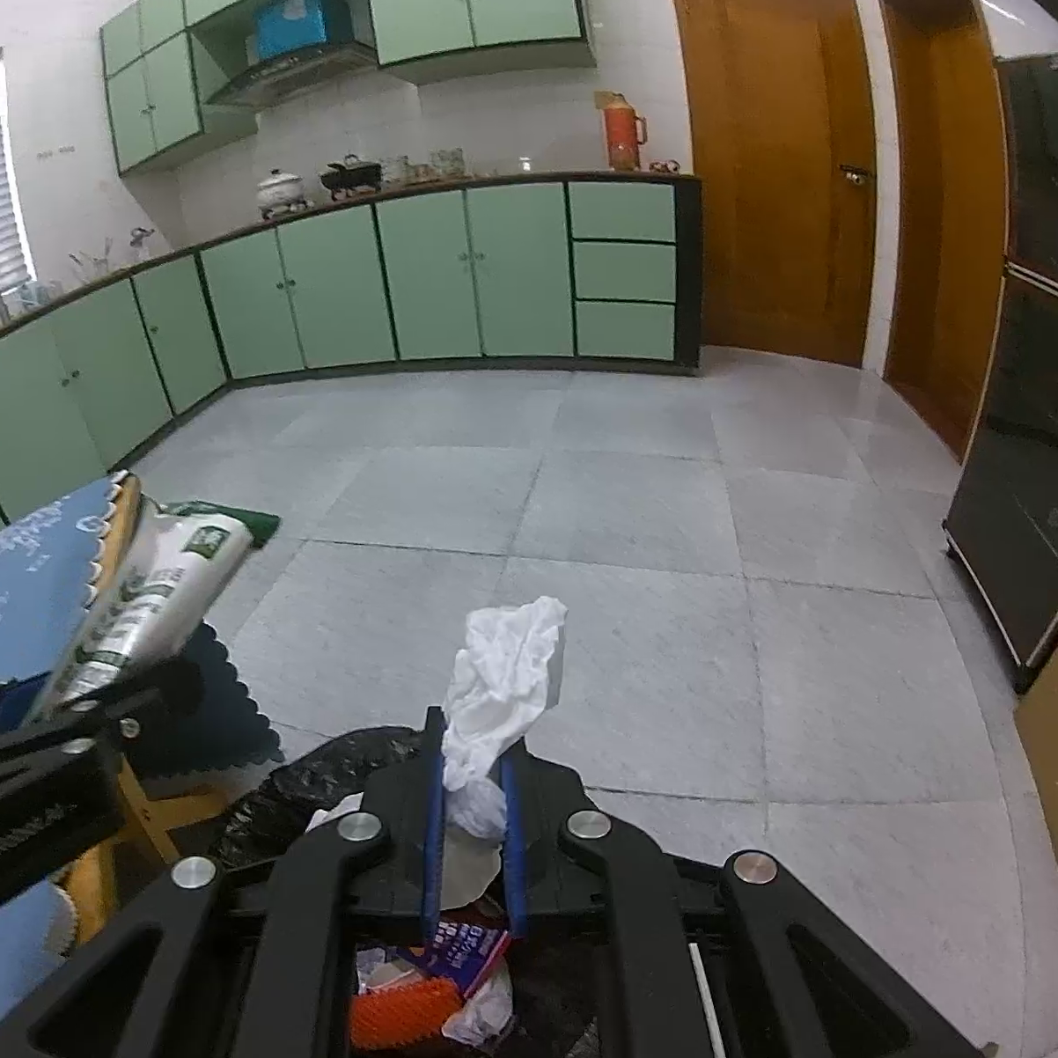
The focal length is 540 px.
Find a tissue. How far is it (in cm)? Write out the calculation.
Location: (506, 680)
Opposite edges: (445, 698), (534, 722)
Span in the image = √((534 − 445)² + (722 − 698)²) = 92 px
Actual span ≈ 1.9 cm
Depth = focal length × actual span / span in the image = 540 × 1.9 / 92 = 11.2 cm
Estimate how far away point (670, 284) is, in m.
1.622
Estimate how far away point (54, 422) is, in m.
1.456
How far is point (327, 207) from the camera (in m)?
1.723
